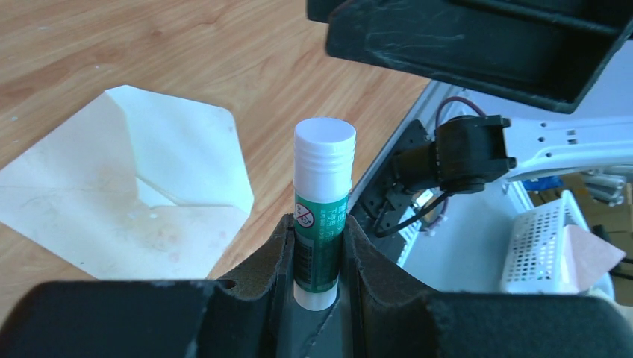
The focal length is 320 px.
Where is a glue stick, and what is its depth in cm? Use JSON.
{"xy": [324, 134], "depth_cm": 9.8}
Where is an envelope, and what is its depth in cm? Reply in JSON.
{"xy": [126, 193], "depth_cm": 25.6}
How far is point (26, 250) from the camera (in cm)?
21.6
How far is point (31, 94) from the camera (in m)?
0.23
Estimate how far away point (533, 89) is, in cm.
10.2
